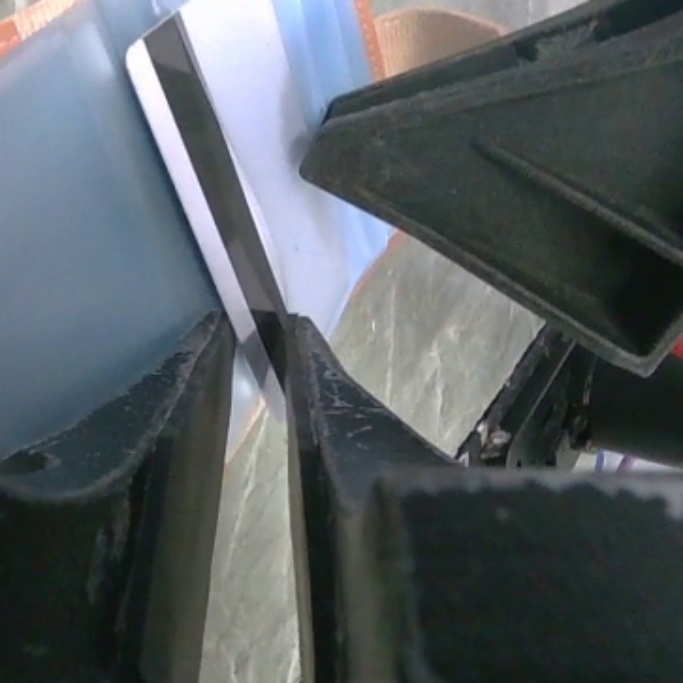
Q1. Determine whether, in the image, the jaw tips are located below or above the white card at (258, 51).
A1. below

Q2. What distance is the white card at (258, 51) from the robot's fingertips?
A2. around 5.9 cm

